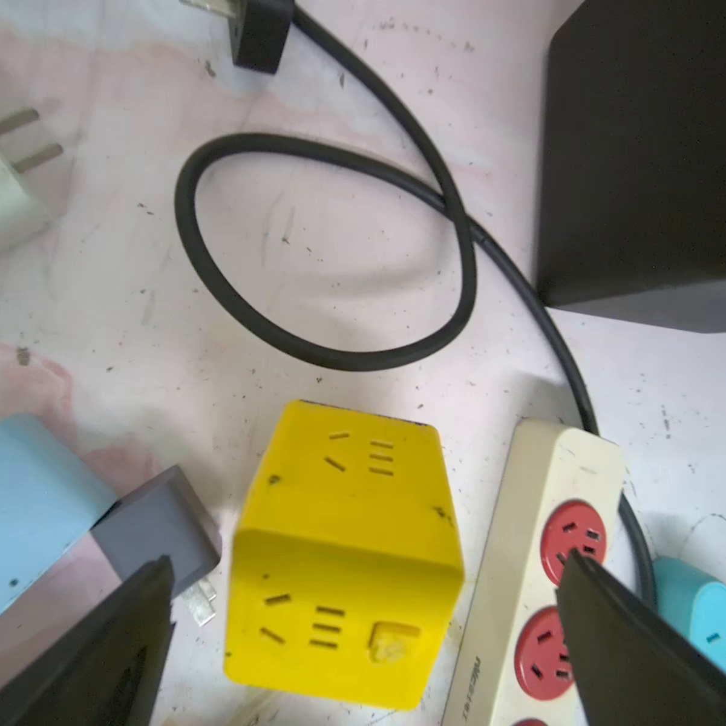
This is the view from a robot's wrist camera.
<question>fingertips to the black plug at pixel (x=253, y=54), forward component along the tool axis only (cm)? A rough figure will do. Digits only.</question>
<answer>13</answer>
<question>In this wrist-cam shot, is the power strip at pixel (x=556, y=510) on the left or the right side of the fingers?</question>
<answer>right</answer>
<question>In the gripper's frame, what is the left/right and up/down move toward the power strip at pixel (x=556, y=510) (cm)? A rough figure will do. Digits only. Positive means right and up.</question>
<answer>[9, -5]</answer>
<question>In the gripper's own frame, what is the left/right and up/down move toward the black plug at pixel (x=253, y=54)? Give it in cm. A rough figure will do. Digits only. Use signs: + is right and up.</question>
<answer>[-4, 11]</answer>
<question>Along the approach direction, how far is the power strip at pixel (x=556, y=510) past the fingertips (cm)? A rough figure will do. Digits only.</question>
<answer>7</answer>
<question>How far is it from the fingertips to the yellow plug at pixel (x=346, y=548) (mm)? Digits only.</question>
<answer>14</answer>
